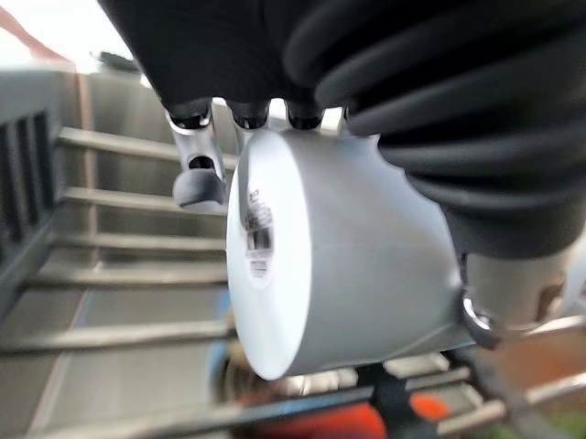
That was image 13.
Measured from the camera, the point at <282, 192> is 0.090m away.
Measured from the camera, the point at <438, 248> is 0.087m away.
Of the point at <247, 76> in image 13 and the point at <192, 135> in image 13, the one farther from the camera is the point at <192, 135> in image 13.
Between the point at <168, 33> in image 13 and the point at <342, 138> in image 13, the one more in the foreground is the point at <168, 33> in image 13.
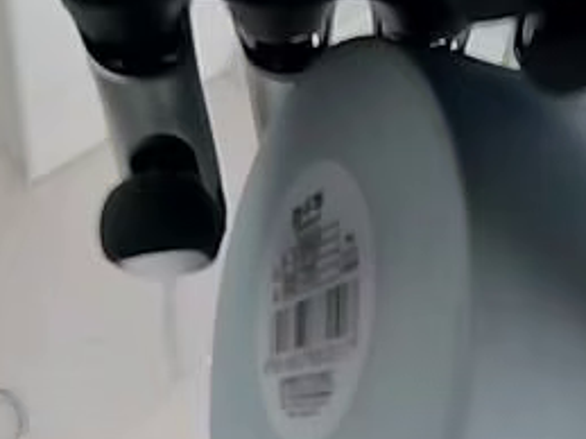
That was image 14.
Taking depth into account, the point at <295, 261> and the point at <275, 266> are 0.006m apart.
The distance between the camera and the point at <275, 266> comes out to 0.108m.
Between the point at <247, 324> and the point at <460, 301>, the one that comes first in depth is the point at <460, 301>.
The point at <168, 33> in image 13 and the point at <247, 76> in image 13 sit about 0.022m from each other.
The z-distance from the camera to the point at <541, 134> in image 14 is 0.082m.
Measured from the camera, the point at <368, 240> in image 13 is 0.081m away.
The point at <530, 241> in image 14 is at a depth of 0.074m.
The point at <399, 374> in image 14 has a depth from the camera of 0.076m.
